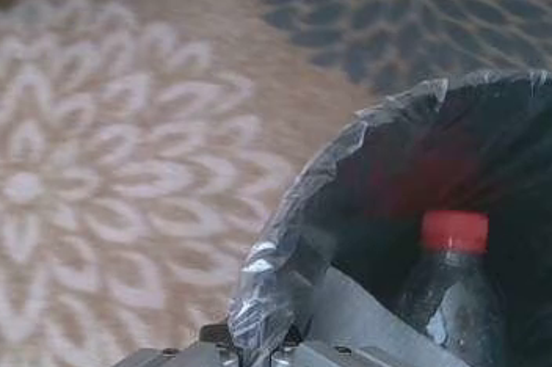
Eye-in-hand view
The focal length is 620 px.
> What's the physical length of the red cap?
My estimate is 0.025 m.
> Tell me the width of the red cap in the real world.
0.015 m
